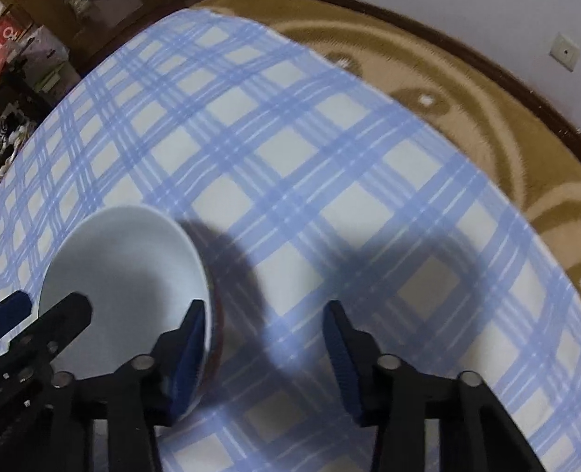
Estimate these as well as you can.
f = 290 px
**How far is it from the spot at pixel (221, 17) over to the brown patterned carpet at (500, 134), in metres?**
About 0.304 meters.

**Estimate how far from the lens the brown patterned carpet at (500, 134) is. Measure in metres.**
About 0.166 meters.

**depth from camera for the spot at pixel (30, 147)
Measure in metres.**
About 0.247 meters.

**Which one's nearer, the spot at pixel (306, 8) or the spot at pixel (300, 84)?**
The spot at pixel (300, 84).

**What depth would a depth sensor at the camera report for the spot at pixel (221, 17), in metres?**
About 0.250 meters.

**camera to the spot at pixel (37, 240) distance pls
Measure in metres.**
About 0.198 meters.

